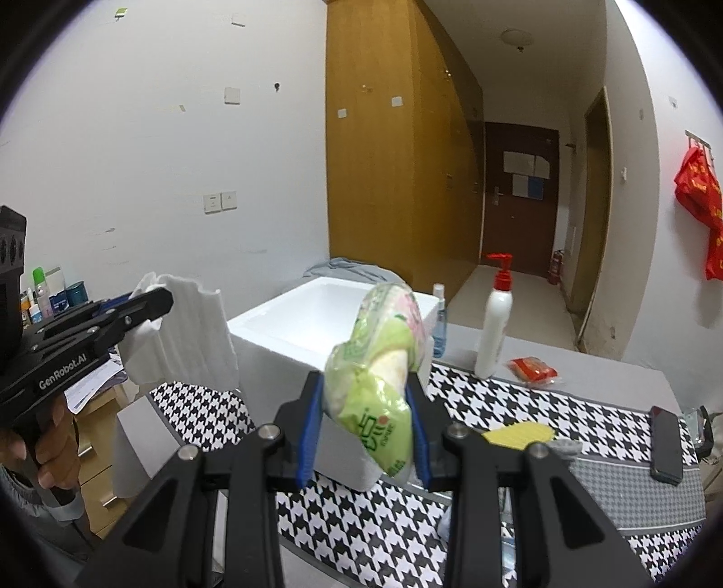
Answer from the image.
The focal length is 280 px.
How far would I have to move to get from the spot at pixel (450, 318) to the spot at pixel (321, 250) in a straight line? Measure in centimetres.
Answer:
Going straight from the spot at pixel (450, 318) to the spot at pixel (321, 250) covers 119.9cm.
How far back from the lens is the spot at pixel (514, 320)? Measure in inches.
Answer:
The spot at pixel (514, 320) lies at roughly 84.8in from the camera.
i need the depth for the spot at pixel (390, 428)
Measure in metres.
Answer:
The spot at pixel (390, 428) lies at roughly 0.084m from the camera.
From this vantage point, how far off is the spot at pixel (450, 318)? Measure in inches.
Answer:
Along the camera's viewing axis, the spot at pixel (450, 318) is 87.7in out.
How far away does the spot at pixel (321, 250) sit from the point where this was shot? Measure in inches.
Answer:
From the lens, the spot at pixel (321, 250) is about 68.3in away.
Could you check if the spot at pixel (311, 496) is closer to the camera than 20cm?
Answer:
no
